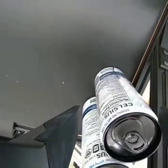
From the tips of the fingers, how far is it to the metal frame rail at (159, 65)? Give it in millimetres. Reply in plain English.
The fingertips are 136 millimetres from the metal frame rail at (159, 65).

